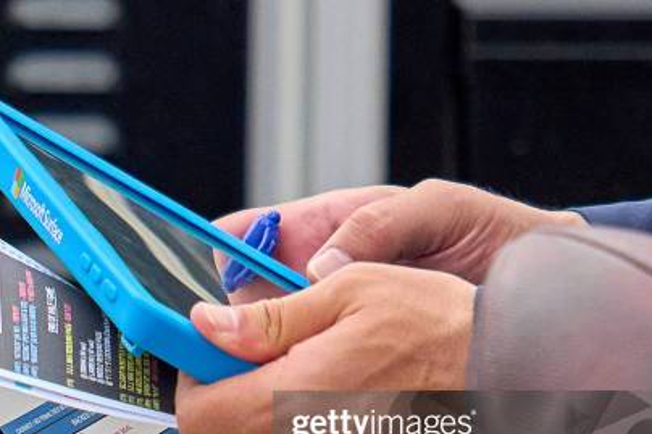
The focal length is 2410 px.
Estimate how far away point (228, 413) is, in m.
0.966
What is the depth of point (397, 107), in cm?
130.4
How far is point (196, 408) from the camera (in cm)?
96.9
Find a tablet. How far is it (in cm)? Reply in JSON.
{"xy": [112, 234], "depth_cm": 99.3}
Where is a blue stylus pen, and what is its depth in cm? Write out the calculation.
Pixel: (260, 244)
Endpoints: (226, 291), (278, 210)
Apparent size = sqrt((278 - 226)^2 + (291 - 210)^2) = 96 px
True size: about 4.6 cm
Distance from the camera = focal length * true size / apparent size = 2410 * 4.6 / 96 = 115.5 cm
